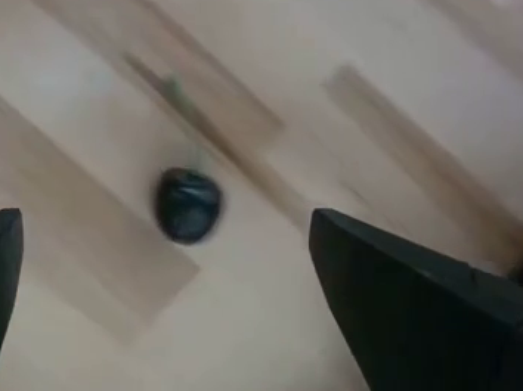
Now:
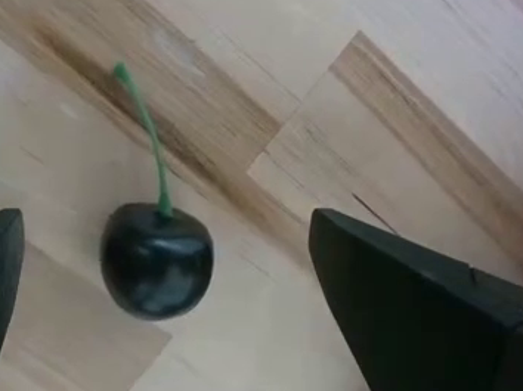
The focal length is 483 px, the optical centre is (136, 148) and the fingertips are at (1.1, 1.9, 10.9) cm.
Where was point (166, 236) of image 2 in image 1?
[193, 186]
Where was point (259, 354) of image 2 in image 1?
[262, 289]
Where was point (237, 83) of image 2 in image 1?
[253, 94]
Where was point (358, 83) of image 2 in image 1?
[344, 100]
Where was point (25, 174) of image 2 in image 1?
[110, 145]
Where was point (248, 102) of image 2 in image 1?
[262, 107]
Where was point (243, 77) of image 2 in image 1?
[258, 90]
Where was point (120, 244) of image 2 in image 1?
[164, 191]
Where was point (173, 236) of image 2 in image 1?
[197, 186]
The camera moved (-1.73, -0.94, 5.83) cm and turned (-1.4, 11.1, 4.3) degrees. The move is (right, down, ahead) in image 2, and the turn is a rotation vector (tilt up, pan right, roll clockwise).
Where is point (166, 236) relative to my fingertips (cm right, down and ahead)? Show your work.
In image 1: (193, 186)
Lens distortion: small
With the camera's turn undone = (193, 186) rotated by (1.4, -11.1, -4.3) degrees = (101, 173)
Parallax in x = 101 - 166 = -65 px
Pixels from centre = 101 - 136 = -35 px
Depth = (focal length * move right - pixels from centre * move ahead) / parallax = (483 * (-1.73) - (-35) * 5.83) / (-65) = (-835.59 - (-204.05)) / (-65) = -631.54 / (-65) = 9.7 cm
Right of the camera = (x - centre x) * depth / focal length = (166 - 136) * 9.7 / 483 = 0.6 cm
Down from the camera = (y - centre y) * depth / focal length = (236 - 148) * 9.7 / 483 = 1.8 cm
Offset = (right, down, depth) - fingertips = (0.6, 1.8, 9.7) - (1.1, 1.9, 10.9) = (-0.5, -0.1, -1.2) cm
If I closed now, would that point be between the fingertips? yes
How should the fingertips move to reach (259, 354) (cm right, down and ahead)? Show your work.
In image 1: (262, 289)
Lens distortion: small
With the camera's turn undone = (262, 289) rotated by (1.4, -11.1, -4.3) degrees = (175, 266)
Parallax in y = 266 - 354 = -88 px
Pixels from centre = 266 - 148 = 118 px
Depth = (focal length * move down - pixels from centre * move ahead) / parallax = (483 * (-0.94) - 118 * 5.83) / (-88) = (-454.02 - 687.94) / (-88) = -1141.96 / (-88) = 13.0 cm
Right of the camera = (x - centre x) * depth / focal length = (259 - 136) * 13.0 / 483 = 3.3 cm
Down from the camera = (y - centre y) * depth / focal length = (354 - 148) * 13.0 / 483 = 5.5 cm
Offset = (right, down, depth) - fingertips = (3.3, 5.5, 13.0) - (1.1, 1.9, 10.9) = (2.2, 3.6, 2.1) cm
If I closed now, would that point be between the fingertips? no
